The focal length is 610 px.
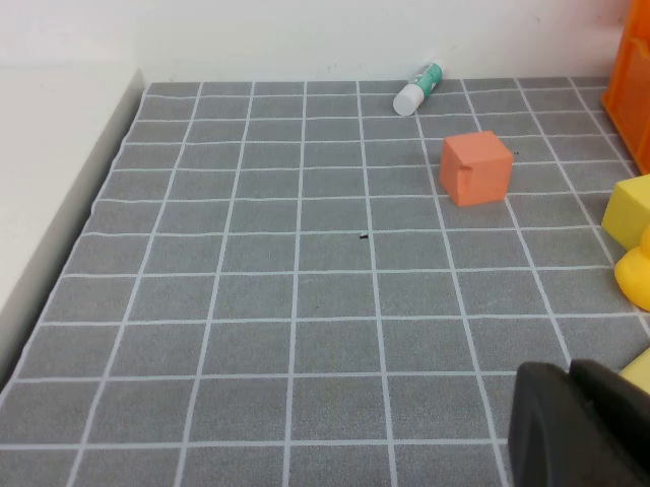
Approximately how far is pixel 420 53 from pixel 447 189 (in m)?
0.203

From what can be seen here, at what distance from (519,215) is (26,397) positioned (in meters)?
0.335

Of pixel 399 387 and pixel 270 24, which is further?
pixel 270 24

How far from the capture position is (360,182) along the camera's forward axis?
0.480 meters

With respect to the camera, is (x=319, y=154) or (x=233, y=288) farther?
(x=319, y=154)

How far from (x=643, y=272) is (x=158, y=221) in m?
0.320

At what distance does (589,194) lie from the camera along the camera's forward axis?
458 mm

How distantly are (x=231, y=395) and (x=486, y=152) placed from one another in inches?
9.60

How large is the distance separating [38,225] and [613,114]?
18.57 inches

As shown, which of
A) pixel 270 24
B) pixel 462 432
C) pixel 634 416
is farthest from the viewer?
pixel 270 24

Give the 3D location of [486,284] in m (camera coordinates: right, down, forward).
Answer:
(0.104, 0.021, 0.385)

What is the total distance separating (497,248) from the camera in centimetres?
41.3

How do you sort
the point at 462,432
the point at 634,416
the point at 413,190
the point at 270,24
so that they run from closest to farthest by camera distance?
the point at 634,416, the point at 462,432, the point at 413,190, the point at 270,24

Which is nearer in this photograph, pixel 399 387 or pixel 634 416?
pixel 634 416

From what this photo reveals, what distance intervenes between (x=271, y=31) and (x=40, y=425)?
1.378ft

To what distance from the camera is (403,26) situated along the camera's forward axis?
586 millimetres

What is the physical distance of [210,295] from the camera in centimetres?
38.6

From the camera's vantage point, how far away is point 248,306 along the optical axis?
0.377m

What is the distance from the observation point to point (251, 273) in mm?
401

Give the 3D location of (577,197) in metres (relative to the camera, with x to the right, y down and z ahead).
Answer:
(0.189, -0.040, 0.455)

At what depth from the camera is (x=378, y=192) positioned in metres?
0.468

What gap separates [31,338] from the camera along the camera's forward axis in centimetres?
36.3

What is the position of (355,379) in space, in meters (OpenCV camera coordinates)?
(0.019, 0.070, 0.332)
